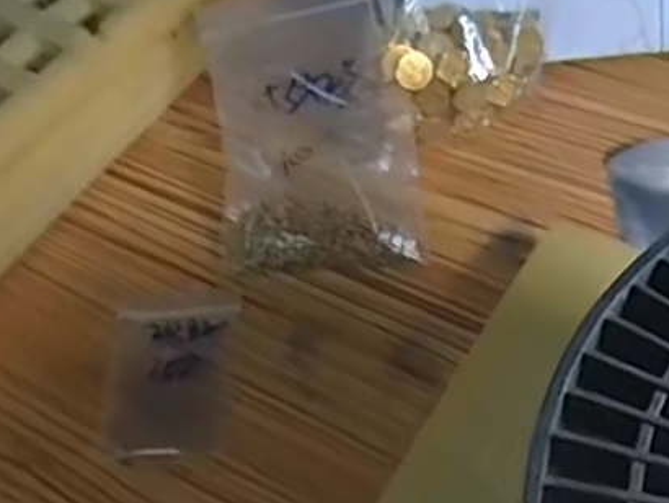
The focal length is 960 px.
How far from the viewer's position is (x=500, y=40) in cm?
32.3

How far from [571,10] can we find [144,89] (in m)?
0.162

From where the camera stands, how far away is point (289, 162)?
332mm

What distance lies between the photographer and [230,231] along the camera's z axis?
12.96 inches

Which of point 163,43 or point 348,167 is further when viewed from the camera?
point 163,43

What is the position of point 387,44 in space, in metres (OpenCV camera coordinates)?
(0.018, -0.069, 0.319)

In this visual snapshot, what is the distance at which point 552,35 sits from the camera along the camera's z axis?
0.350 m

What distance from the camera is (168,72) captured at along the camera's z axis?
372mm

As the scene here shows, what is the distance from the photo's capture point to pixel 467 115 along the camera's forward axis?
13.03 inches

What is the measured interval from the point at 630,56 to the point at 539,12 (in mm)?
42

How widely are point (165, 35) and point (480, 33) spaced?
0.389 ft

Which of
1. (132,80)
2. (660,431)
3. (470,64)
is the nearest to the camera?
(660,431)

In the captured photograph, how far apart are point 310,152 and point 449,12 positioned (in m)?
0.067

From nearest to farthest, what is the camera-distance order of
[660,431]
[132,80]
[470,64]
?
[660,431]
[470,64]
[132,80]

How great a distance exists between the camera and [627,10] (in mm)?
348

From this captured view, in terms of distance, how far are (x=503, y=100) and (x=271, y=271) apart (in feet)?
0.323

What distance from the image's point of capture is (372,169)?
0.323 m

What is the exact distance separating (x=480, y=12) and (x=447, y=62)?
2.3 cm

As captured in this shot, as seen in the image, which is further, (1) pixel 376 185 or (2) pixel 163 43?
(2) pixel 163 43

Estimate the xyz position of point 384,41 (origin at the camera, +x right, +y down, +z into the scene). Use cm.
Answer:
(1.7, -7.1, 32.1)

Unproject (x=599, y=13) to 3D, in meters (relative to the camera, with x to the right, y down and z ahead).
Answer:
(0.097, -0.087, 0.348)

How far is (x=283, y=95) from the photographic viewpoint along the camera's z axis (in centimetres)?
33.3

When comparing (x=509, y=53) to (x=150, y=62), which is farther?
(x=150, y=62)
